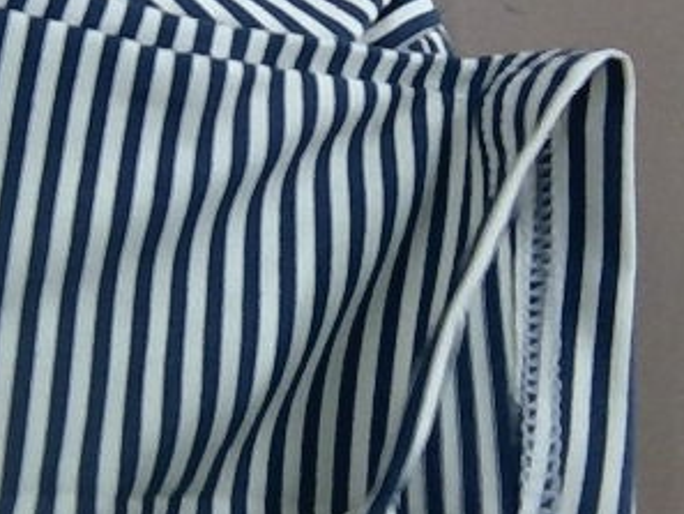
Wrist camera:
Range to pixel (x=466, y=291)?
~19.0 centimeters
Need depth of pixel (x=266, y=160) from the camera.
~18.8 centimeters
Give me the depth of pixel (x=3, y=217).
~17.1 centimeters
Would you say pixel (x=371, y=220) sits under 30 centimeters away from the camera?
yes
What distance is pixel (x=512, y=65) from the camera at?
~20.5 centimeters
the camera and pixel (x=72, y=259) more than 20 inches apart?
no
